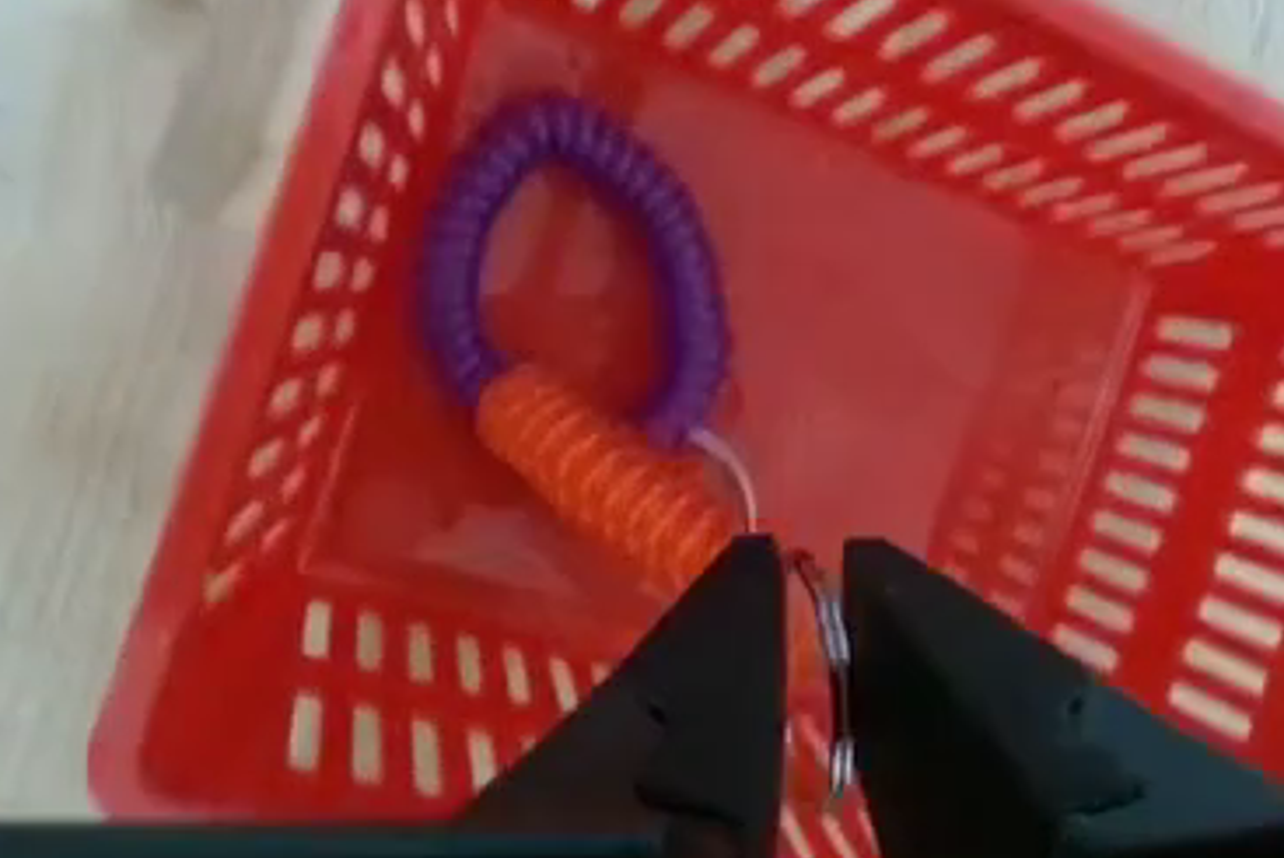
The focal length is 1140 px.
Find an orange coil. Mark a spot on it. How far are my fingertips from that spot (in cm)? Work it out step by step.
Where the fingertips would meet: pixel (817, 574), depth ≈ 11.0 cm
Orange coil: pixel (607, 481), depth ≈ 14.4 cm
Ahead = object depth − fingertip depth = 14.4 − 11.0 = 3.4 cm
Right of the fingertips ≈ -2.3 cm
Down from the fingertips ≈ -0.6 cm
Total distance = √(ahead² + right² + down²) = √(3.4² + (-2.3)² + (-0.6)²) = 4.1 cm
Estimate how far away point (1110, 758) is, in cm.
6.4
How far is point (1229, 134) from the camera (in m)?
0.134
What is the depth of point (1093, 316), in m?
0.188
